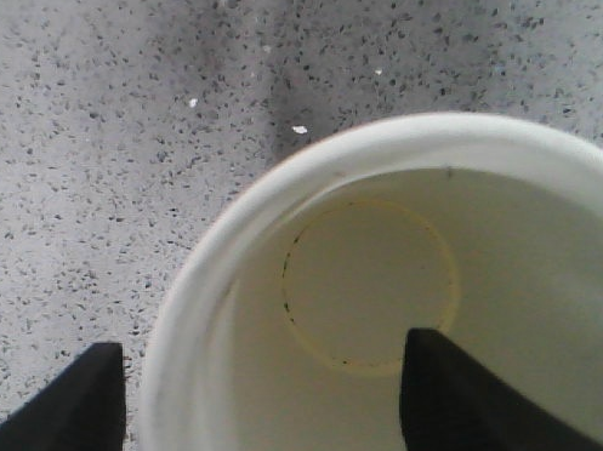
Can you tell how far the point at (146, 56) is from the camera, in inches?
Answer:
8.7 inches
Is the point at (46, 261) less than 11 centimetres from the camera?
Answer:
nope
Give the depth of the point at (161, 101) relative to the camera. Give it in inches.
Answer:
8.7 inches
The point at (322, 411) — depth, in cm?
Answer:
17.8 centimetres
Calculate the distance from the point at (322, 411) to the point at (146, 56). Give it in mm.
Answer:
141 millimetres
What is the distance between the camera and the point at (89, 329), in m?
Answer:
0.225 metres
